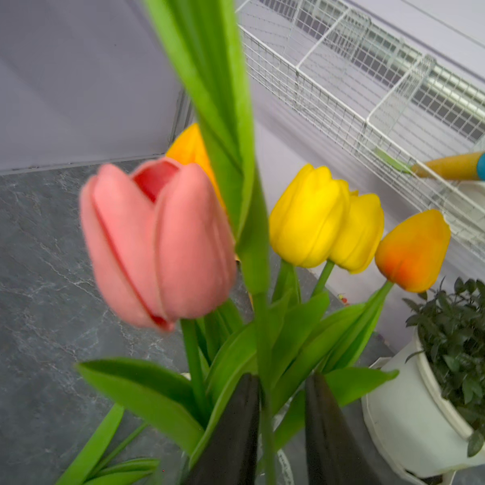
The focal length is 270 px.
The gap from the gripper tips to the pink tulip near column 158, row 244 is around 7 cm.
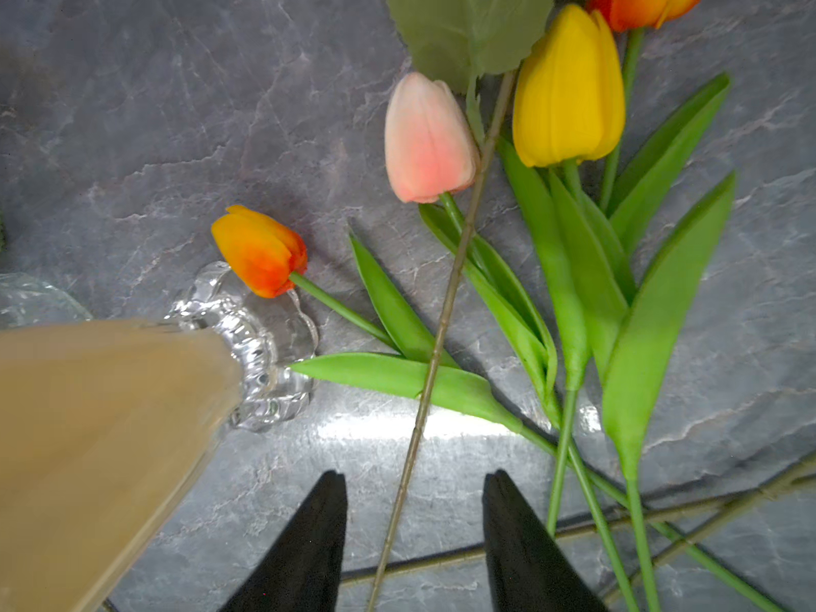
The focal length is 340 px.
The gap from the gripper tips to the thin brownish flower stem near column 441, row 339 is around 6 cm.
